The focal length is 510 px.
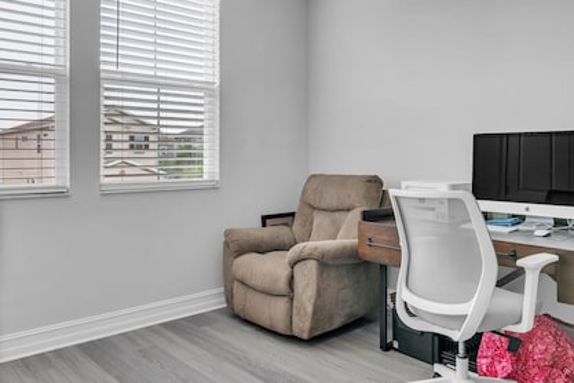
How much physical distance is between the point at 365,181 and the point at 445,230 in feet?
5.02

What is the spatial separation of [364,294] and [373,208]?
0.56 m

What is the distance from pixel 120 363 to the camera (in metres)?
2.88

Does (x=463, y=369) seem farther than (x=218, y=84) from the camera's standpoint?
No

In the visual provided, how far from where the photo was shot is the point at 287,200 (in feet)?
14.1

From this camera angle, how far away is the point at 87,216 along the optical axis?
3.21m

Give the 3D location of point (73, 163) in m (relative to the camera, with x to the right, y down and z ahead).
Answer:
(-1.29, -0.18, 3.12)

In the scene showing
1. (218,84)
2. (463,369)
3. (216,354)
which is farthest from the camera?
(218,84)

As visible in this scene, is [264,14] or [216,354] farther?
[264,14]

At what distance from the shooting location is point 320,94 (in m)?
4.24

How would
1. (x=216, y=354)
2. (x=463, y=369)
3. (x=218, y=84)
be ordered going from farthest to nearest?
(x=218, y=84), (x=216, y=354), (x=463, y=369)

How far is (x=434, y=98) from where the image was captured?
11.1ft

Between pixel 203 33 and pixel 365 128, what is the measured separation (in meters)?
1.42

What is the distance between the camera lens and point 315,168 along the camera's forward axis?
14.2 ft

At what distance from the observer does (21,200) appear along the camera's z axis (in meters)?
2.94

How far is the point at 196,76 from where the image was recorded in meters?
3.71

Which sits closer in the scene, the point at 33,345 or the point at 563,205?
the point at 563,205

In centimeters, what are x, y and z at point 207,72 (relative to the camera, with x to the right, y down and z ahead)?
(-60, -89, 376)

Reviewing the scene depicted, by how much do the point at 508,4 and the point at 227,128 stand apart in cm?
212

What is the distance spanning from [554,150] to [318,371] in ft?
5.42

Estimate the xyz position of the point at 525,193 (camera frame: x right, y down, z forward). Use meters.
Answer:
(1.23, 0.01, 2.57)

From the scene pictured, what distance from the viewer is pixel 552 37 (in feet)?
9.08

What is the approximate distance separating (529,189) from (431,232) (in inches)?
32.4
